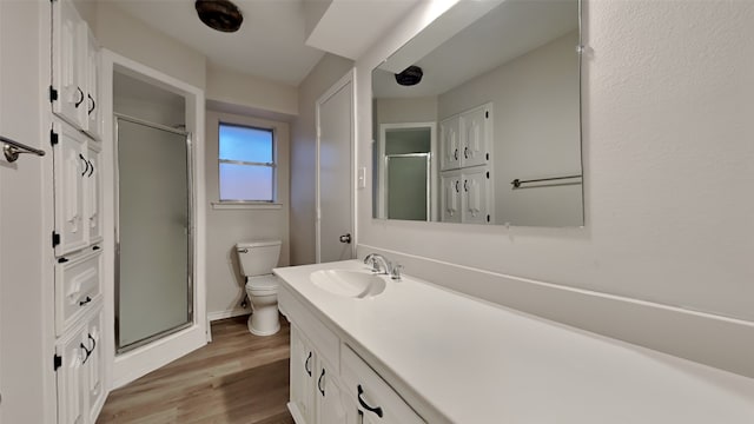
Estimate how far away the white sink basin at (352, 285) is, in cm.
133.8
